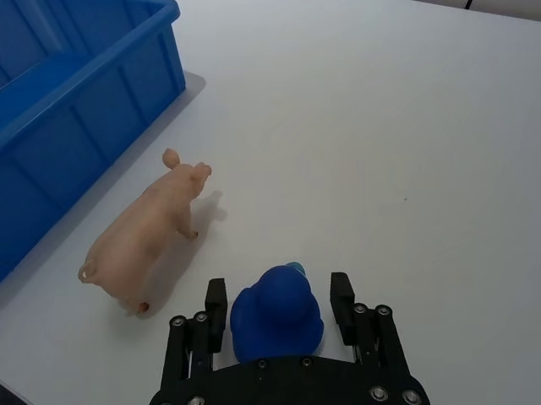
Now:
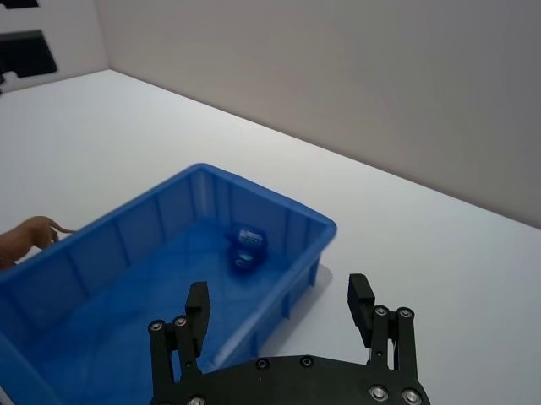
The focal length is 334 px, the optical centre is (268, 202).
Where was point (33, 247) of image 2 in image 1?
out of view
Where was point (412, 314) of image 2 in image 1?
on the gripper
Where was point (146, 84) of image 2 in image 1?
out of view
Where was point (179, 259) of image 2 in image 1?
[30, 97]
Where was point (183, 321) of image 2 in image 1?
on the gripper
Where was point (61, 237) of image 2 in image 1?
out of view
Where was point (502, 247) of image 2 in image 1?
[398, 28]
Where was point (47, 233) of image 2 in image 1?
out of view
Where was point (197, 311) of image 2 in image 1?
on the gripper
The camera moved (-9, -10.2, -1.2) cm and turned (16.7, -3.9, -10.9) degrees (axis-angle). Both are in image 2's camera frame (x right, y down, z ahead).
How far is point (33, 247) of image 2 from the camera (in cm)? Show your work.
In image 1: out of view, so can't triangulate
Estimated depth ≈ 33.6 cm
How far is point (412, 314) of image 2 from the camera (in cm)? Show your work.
In image 1: it moves with the camera, so can't triangulate
Estimated depth ≈ 14.8 cm
